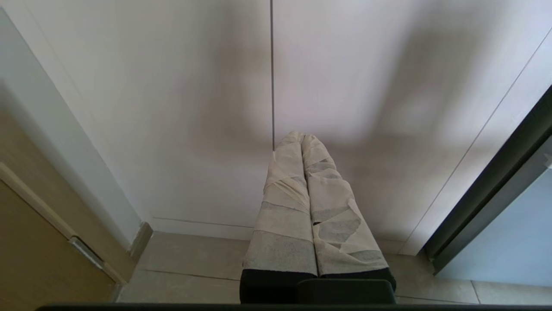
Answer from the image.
Is the cabinet doors seen at (271, 86) or is the surface at (208, 217) the farther one from the camera? Answer: The surface at (208, 217)
The surface at (217, 89) vs the surface at (234, 175), which is nearer the lens? Answer: The surface at (217, 89)
Could you work out the distance between the surface at (217, 89) and the cabinet doors seen at (271, 86)? Answer: 111mm
what is distance of the surface at (190, 168) to the camera Answer: 772mm
The surface at (339, 104) closer than 900mm to the lens? Answer: Yes
Where along the depth axis is the surface at (502, 44), counting from the camera? Answer: 443mm
camera to the surface at (97, 135) distance pls Answer: 697mm
If I drew a straight line from the surface at (234, 175) to the surface at (208, 217), how long would it be? Answer: 272mm
